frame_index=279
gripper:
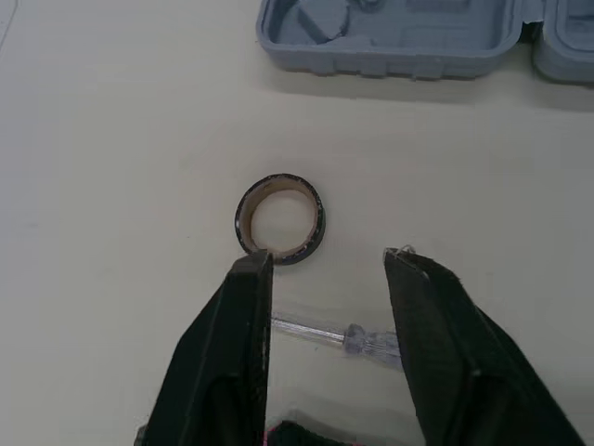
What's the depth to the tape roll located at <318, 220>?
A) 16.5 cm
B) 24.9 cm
A)
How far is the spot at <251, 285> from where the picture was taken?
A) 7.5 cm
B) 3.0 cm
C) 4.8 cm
A)
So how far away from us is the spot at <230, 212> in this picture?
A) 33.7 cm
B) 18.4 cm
B)
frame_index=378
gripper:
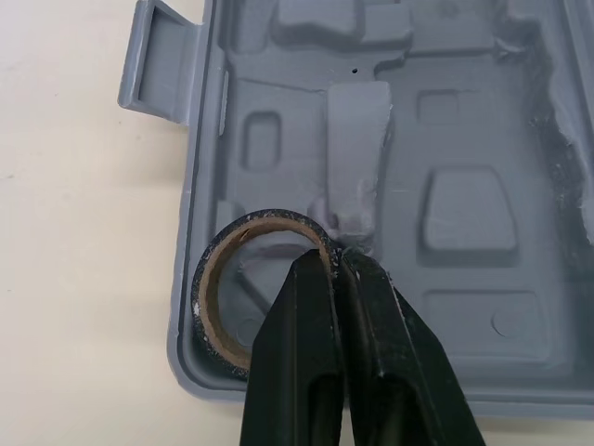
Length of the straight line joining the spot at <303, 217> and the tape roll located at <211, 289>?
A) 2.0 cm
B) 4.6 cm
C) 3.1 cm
C)
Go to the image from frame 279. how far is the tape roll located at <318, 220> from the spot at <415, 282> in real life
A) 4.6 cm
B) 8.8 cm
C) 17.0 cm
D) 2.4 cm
B)
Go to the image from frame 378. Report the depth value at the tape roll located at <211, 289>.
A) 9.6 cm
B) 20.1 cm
A)
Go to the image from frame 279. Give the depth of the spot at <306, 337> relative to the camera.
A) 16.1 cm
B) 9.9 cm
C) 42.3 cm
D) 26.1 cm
A)
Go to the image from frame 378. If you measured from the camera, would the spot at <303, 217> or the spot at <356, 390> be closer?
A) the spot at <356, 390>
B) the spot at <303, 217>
A)
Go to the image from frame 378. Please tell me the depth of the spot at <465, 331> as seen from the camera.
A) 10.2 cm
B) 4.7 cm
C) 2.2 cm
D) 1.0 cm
A)
